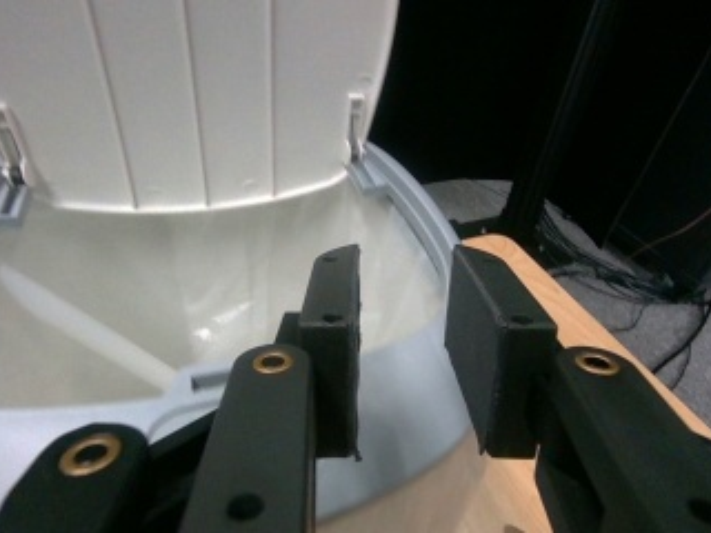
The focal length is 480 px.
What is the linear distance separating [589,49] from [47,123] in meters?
1.335

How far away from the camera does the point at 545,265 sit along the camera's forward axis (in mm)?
1595

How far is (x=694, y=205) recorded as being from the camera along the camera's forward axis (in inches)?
50.74

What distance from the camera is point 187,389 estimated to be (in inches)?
4.91

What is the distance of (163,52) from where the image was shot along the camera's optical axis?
0.187 meters

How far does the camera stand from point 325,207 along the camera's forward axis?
26.5 cm

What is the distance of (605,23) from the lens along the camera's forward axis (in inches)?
46.11

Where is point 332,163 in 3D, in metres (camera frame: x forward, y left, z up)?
(0.242, 0.012, 0.052)

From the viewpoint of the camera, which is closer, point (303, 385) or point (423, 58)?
point (303, 385)

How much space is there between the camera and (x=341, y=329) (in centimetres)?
7.5

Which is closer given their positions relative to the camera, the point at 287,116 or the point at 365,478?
the point at 365,478

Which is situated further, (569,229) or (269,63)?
(569,229)

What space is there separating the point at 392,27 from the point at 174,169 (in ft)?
0.378

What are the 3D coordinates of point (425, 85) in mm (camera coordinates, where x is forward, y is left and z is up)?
(1345, -195, 506)

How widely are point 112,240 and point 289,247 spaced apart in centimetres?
9.8

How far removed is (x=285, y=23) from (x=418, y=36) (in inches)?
46.20

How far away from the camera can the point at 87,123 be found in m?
0.196

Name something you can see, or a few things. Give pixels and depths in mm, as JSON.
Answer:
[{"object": "lid", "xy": [154, 101], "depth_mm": 198}]
